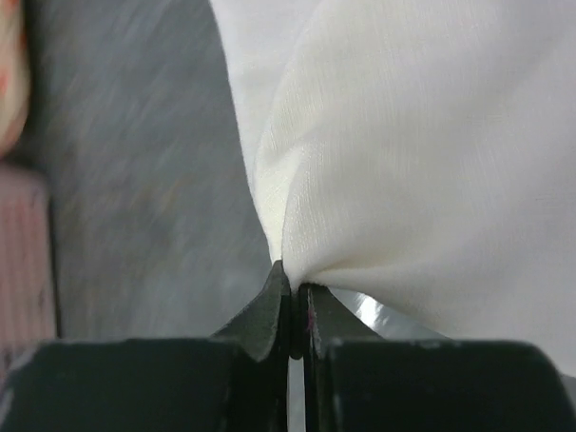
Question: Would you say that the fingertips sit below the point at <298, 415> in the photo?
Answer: No

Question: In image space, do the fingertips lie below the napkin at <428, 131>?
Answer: Yes

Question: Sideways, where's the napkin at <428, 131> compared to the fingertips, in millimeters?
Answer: Right by 61 mm

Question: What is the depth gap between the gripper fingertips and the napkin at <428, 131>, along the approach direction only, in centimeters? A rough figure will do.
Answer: About 6 cm

